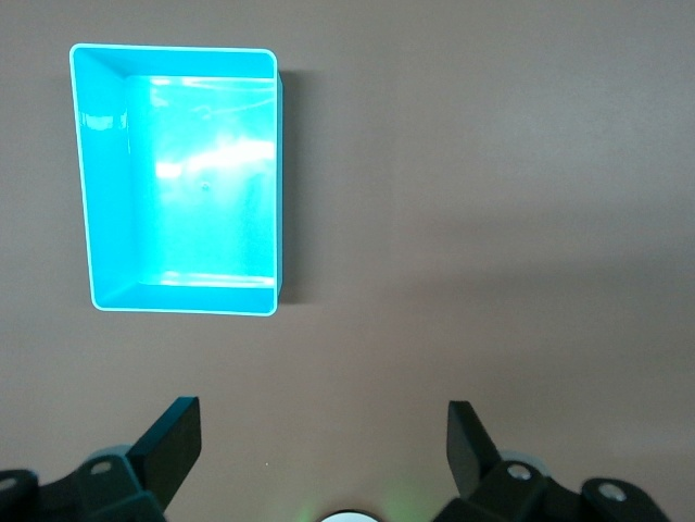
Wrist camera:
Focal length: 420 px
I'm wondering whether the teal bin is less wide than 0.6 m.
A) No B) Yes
B
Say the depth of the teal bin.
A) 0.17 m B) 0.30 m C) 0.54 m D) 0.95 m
C
